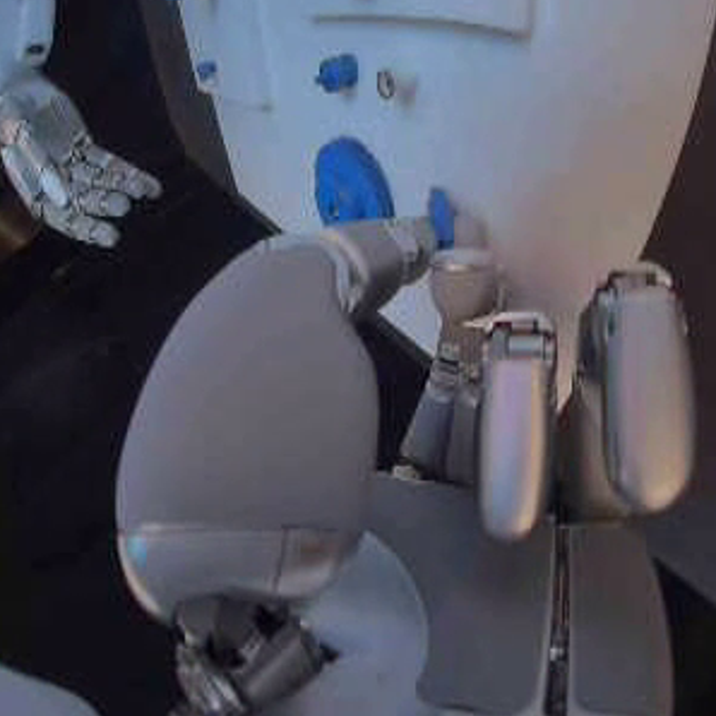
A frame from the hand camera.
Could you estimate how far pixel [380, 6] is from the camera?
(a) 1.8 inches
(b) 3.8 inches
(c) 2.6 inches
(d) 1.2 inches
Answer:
b
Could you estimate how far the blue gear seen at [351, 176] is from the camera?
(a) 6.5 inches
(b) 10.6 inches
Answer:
a
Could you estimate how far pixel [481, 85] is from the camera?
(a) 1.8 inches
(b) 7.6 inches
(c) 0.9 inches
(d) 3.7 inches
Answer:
d
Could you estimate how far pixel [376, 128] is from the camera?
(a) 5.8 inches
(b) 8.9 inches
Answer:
a
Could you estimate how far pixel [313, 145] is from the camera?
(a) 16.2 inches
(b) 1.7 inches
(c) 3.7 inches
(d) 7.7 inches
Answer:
d
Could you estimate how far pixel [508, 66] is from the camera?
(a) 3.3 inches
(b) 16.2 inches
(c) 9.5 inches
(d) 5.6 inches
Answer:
a
